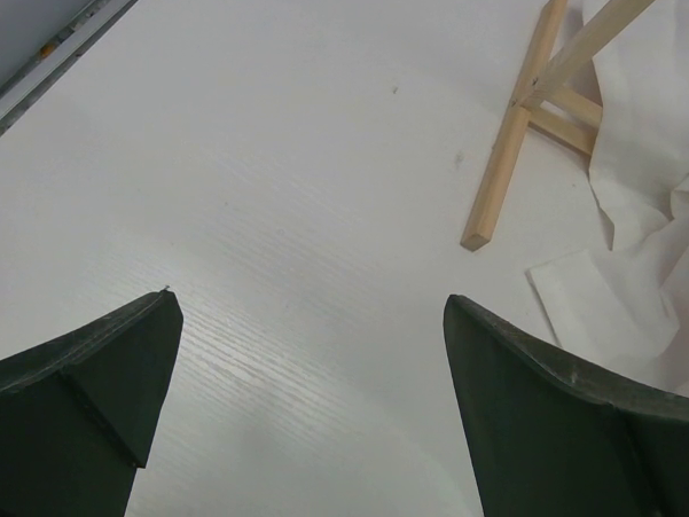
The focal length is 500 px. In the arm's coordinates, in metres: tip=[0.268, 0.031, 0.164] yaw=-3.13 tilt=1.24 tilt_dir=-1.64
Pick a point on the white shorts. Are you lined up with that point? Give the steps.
White shorts: at (682, 140)
Where the gripper would land if lowered straight down: (255, 364)
Offset right in the picture ≈ 0.305 m
Offset up in the picture ≈ 0.168 m
Picture right, in the arm's axes = (cos(yaw), sin(yaw)) = (cos(-3.13), sin(-3.13)) = (-1.000, -0.012)
Picture up, in the arm's axes = (-sin(yaw), cos(yaw)) = (0.012, -1.000)
Move = offset right · picture right + offset up · picture up = 0.305 · (-1.000, -0.012) + 0.168 · (0.012, -1.000) = (-0.303, -0.172) m
Target = tip + move = (0.268, 0.031) + (-0.303, -0.172) = (-0.035, -0.141) m
Length of the move = √((-0.303)² + (-0.172)²) = 0.348 m
Lined up (within 0.02 m)? 0.348 ≥ 0.02, so no
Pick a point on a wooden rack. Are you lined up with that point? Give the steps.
Wooden rack: at (510, 162)
Where the gripper would land if lowered straight down: (255, 364)
Offset right in the picture ≈ 0.179 m
Offset up in the picture ≈ 0.152 m
Picture right, in the arm's axes = (cos(yaw), sin(yaw)) = (cos(-3.13), sin(-3.13)) = (-1.000, -0.012)
Picture up, in the arm's axes = (-sin(yaw), cos(yaw)) = (0.012, -1.000)
Move = offset right · picture right + offset up · picture up = 0.179 · (-1.000, -0.012) + 0.152 · (0.012, -1.000) = (-0.177, -0.154) m
Target = tip + move = (0.268, 0.031) + (-0.177, -0.154) = (0.091, -0.123) m
Length of the move = √((-0.177)² + (-0.154)²) = 0.235 m
Lined up (within 0.02 m)? 0.235 ≥ 0.02, so no
